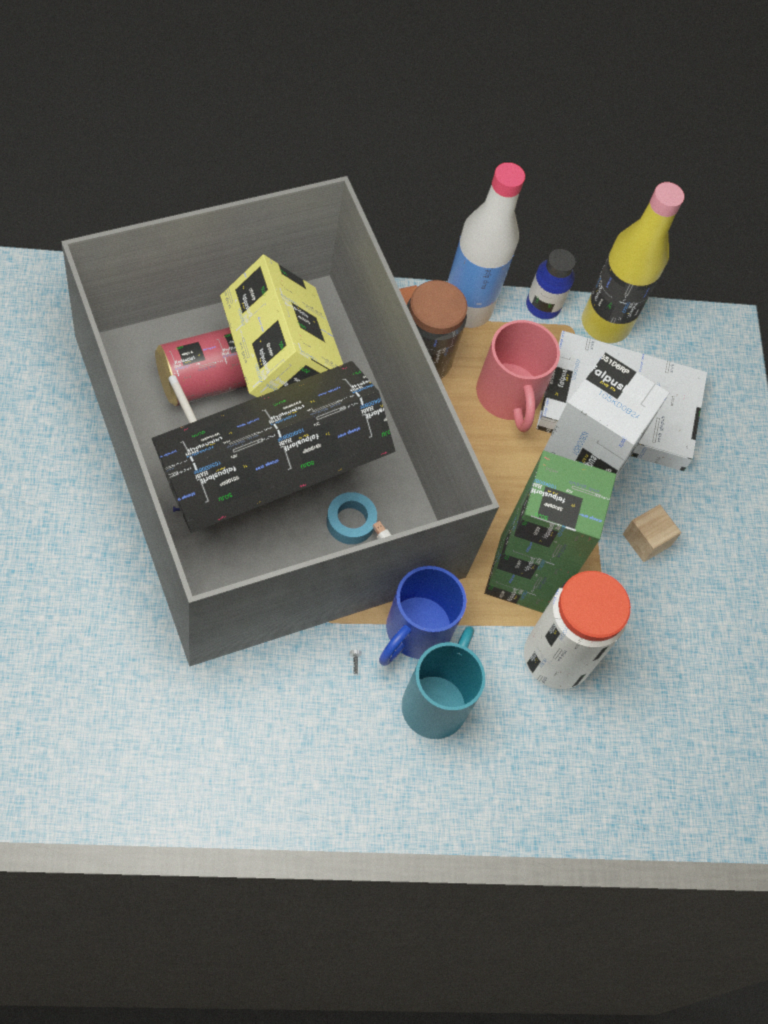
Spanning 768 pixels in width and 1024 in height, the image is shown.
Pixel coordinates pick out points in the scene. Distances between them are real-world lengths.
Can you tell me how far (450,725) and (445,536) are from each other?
182mm

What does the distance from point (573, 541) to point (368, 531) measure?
0.239 metres

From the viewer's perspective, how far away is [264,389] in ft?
4.252

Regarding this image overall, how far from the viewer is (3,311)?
4.817 ft

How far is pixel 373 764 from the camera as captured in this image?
1.302 m

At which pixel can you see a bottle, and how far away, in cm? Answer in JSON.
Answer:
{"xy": [551, 285], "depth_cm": 150.0}

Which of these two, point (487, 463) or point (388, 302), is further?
point (487, 463)

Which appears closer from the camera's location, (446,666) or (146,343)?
(446,666)

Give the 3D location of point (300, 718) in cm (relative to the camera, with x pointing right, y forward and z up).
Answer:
(-8.2, 131.3, -20.2)

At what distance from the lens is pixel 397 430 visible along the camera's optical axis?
1.463 metres

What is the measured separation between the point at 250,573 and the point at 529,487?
303mm

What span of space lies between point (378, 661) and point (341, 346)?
1.213ft

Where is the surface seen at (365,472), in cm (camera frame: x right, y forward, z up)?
(-2.0, 143.6, 4.2)

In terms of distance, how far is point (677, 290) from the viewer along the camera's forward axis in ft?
7.861

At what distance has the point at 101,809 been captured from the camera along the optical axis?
1251 millimetres

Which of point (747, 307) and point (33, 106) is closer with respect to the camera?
point (747, 307)

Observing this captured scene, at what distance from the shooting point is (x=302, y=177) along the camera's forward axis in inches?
94.39

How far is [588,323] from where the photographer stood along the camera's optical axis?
1544mm
